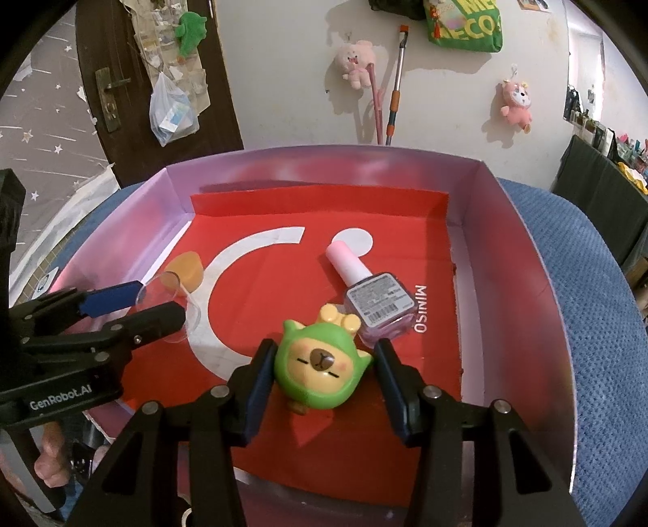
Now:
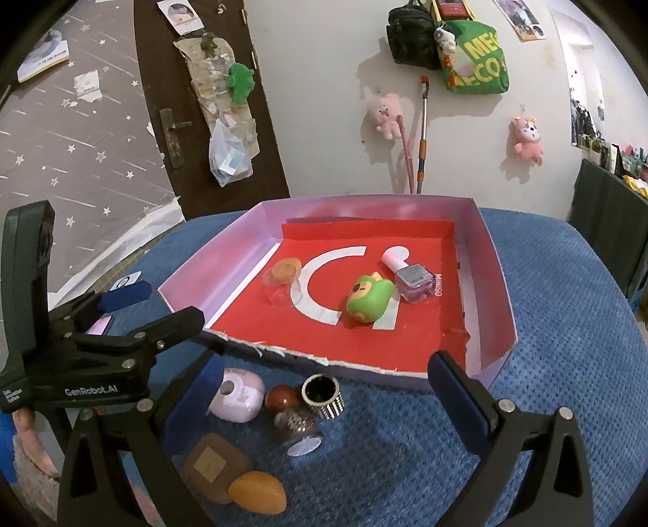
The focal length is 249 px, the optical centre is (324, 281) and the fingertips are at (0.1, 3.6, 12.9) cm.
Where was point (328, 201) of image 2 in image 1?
[260, 158]
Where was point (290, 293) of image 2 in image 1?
[186, 311]
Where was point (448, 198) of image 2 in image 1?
[441, 156]
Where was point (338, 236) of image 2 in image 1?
[266, 209]
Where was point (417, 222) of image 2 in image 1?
[389, 190]
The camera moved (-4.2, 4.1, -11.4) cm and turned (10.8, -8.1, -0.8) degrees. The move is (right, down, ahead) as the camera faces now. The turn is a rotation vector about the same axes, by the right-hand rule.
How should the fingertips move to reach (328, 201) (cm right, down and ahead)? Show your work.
Same point in image 1: (260, 158)
Lens distortion: too large to triangulate
Depth by eye: about 33.4 cm
Right of the camera: about 0.5 cm
Down from the camera: about -11.2 cm
From the fingertips = (right, down, depth) - fingertips = (0.5, -11.2, 33.4) - (0.1, 3.6, 12.9) = (0.4, -14.8, 20.5) cm
Is that point where the fingertips would close? no
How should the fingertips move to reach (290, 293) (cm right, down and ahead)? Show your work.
Same point in image 1: (186, 311)
Lens distortion: too large to triangulate
Depth by eye: about 27.6 cm
Right of the camera = (x - centre x) * depth / focal length = (290 - 324) * 27.6 / 249 = -3.8 cm
Down from the camera = (y - centre y) * depth / focal length = (293 - 281) * 27.6 / 249 = 1.3 cm
From the fingertips = (right, down, depth) - fingertips = (-3.8, 1.3, 27.6) - (0.1, 3.6, 12.9) = (-3.9, -2.3, 14.7) cm
Is that point where the fingertips would close? no
